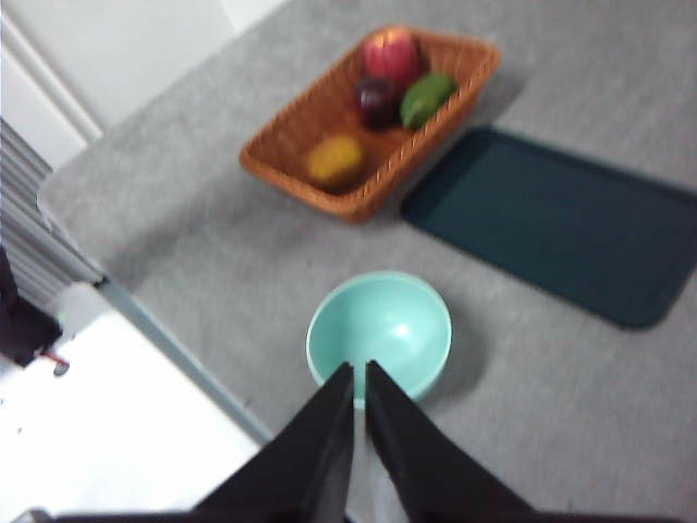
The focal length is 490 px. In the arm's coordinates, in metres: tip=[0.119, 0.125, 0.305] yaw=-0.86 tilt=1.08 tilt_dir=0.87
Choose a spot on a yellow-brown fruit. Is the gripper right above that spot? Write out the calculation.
Yellow-brown fruit: at (335, 159)
Spot straight below the gripper: below the picture
Gap right in the picture: about -0.089 m
Gap up in the picture: about 0.368 m
Picture right, in the arm's axes = (cos(yaw), sin(yaw)) = (cos(-0.86), sin(-0.86)) = (0.652, -0.758)
Picture up, in the arm's axes = (-sin(yaw), cos(yaw)) = (0.758, 0.652)
Move = gap right * picture right + gap up * picture up = -0.089 * (0.652, -0.758) + 0.368 * (0.758, 0.652) = (0.221, 0.307) m
Target = tip + move = (0.119, 0.125) + (0.221, 0.307) = (0.340, 0.432) m
Length of the move = sqrt(0.221^2 + 0.307^2) = 0.378 m
Lined up (within 0.02 m)? 0.378 >= 0.02, so no
